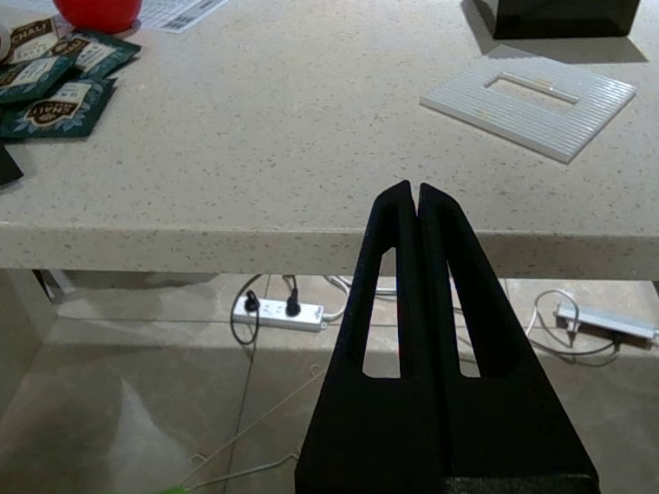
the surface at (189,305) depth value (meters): 1.36
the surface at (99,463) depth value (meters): 1.11
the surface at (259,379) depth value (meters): 1.21
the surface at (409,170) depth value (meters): 0.40
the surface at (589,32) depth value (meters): 0.54
